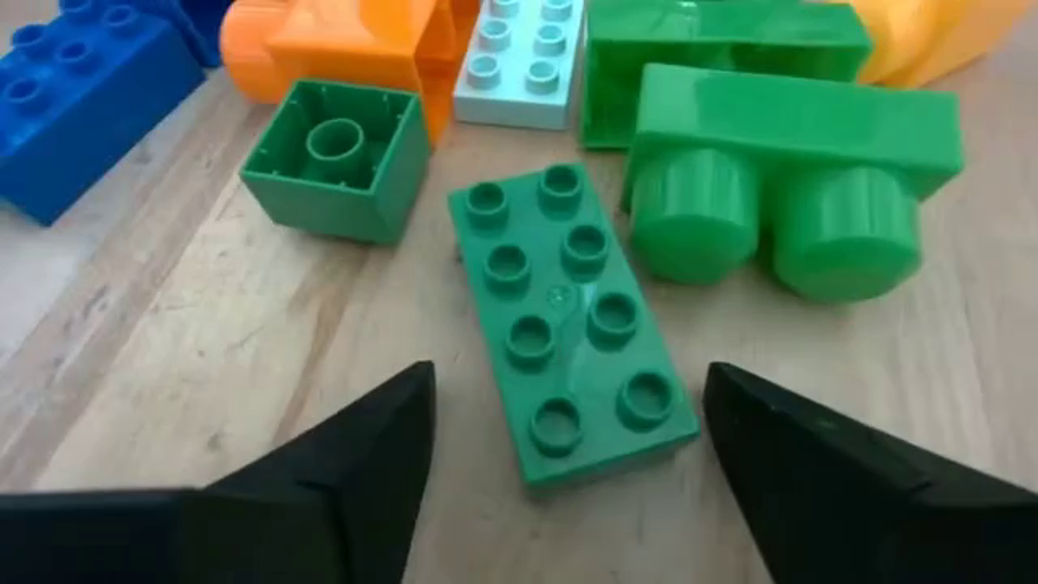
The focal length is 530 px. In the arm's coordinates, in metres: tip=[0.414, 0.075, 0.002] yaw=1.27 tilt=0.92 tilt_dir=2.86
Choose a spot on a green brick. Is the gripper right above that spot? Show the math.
Green brick: pixel (571, 322)
Spot straight below the gripper: (572, 383)
Error right in the picture ≈ -0.001 m
Error up in the picture ≈ 0.007 m
Picture right, in the arm's axes = (cos(yaw), sin(yaw)) = (cos(1.27), sin(1.27)) = (0.296, 0.955)
Picture up, in the arm's axes = (-sin(yaw), cos(yaw)) = (-0.955, 0.296)
Move = error right × picture right + error up × picture up = -0.001 × (0.296, 0.955) + 0.007 × (-0.955, 0.296) = (-0.007, 0.001) m
Target = tip + move = (0.414, 0.075) + (-0.007, 0.001) = (0.407, 0.076) m
Distance to move = √((-0.007)² + 0.001²) = 0.007 m
Lined up (within 0.02 m)? 0.007 < 0.02, so yes
